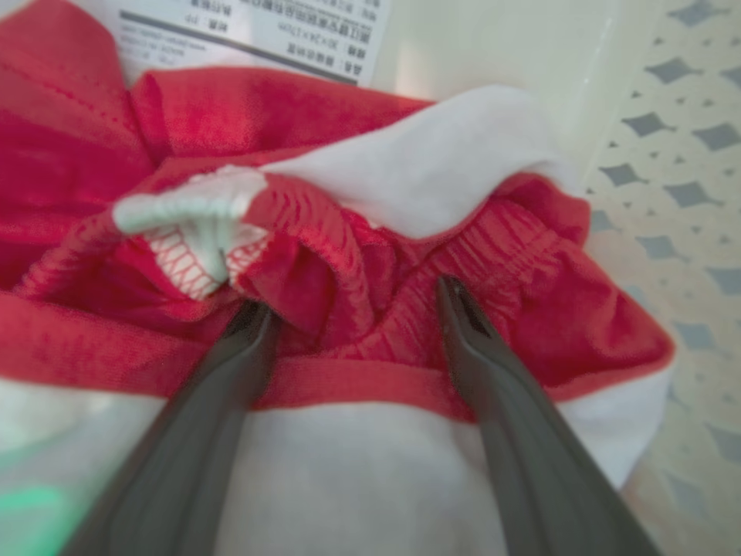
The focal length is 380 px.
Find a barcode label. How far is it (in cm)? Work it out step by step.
Location: (258, 31)
Edge pixels: (116, 42), (379, 42)
Apparent size = 379 - 116 = 263 px
Real size ≈ 6.8 cm
Distance from the camera = focal length * real size / apparent size = 380 * 6.8 / 263 = 9.8 cm
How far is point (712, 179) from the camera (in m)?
0.083
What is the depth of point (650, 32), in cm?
9.7
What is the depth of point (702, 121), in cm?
8.5
